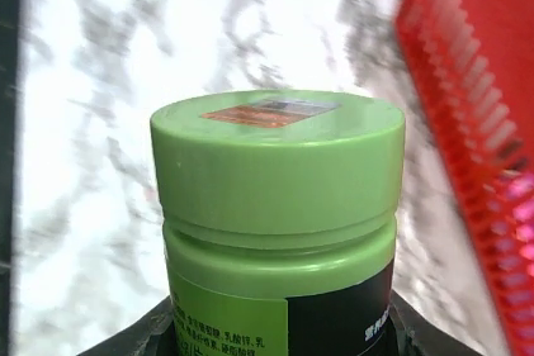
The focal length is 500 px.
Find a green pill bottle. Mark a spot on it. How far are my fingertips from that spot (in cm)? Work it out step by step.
Where the fingertips would meet: pixel (286, 297), depth ~ 14.9 cm
Green pill bottle: pixel (279, 181), depth ~ 7.8 cm
Ahead = object depth - fingertip depth = 7.8 - 14.9 = -7.1 cm
Right of the fingertips ~ 0.2 cm
Down from the fingertips ~ -2.7 cm
Distance = sqrt(ahead**2 + right**2 + down**2) = sqrt((-7.1)**2 + 0.2**2 + (-2.7)**2) = 7.6 cm
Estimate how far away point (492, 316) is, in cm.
43.0
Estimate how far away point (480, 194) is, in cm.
41.9
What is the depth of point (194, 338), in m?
0.097
